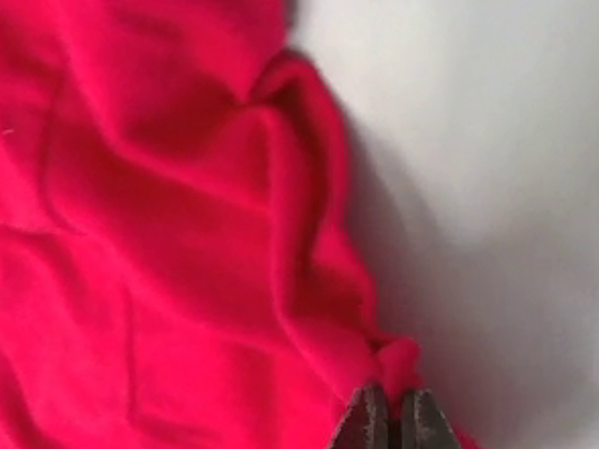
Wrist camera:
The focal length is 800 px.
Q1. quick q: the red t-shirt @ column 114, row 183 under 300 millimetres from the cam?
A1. yes

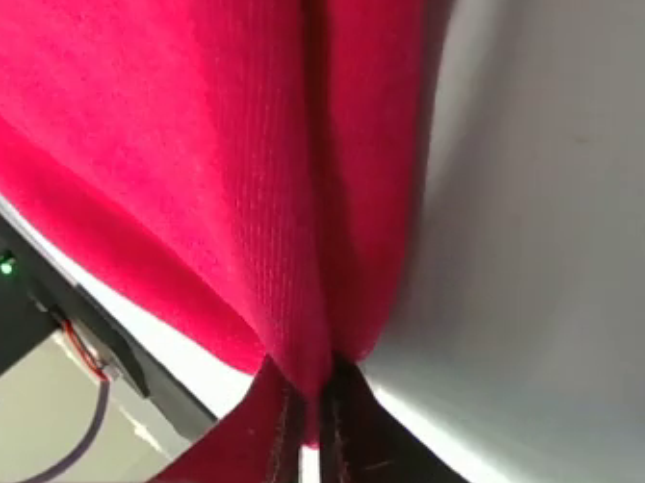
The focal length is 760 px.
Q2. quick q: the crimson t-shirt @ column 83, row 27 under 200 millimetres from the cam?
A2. yes

